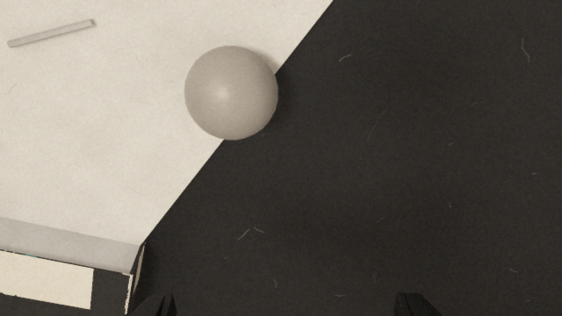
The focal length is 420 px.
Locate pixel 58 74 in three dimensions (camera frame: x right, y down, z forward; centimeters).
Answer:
(-11.2, -4.2, 21.1)

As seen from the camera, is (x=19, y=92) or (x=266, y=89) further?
(x=19, y=92)

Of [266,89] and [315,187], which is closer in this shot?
[266,89]

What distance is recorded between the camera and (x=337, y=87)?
0.718ft

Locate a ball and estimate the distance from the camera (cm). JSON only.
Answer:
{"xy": [231, 92], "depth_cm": 17.3}

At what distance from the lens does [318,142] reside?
0.779ft

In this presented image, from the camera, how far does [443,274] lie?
0.979 ft

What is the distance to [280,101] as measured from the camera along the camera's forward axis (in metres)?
0.223

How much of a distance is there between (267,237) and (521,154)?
0.161 metres

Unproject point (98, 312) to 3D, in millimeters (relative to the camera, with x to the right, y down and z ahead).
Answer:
(-119, 101, 274)

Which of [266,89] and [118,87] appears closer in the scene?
[266,89]

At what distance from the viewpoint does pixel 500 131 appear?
0.234 metres

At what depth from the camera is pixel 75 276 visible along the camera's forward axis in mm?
254

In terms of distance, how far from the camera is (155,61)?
208mm

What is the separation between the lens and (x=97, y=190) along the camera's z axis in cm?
25.2

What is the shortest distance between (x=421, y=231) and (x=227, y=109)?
166mm

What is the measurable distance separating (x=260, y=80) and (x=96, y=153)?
116 mm

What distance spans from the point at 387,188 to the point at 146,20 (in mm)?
163
